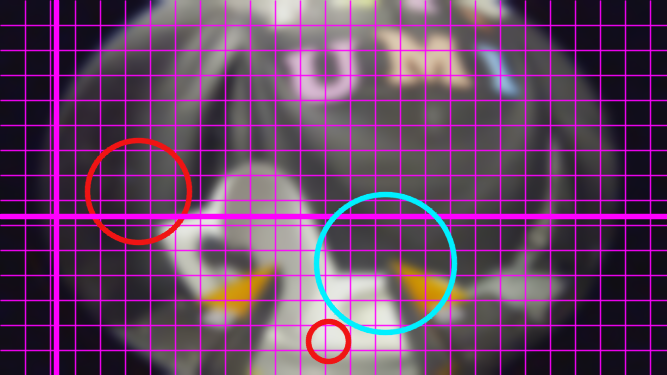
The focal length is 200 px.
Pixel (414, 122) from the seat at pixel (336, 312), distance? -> 30.9 in.
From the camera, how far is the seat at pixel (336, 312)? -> 17.6 in.
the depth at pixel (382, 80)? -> 25.3 in.
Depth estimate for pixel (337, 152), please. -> 29.8 in.
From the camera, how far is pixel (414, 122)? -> 26.3 in.
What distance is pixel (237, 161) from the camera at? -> 27.6 in.
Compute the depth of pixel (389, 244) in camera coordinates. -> 30.4 in.
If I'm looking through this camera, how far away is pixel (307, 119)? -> 29.7 in.
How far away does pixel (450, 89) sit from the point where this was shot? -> 23.2 in.
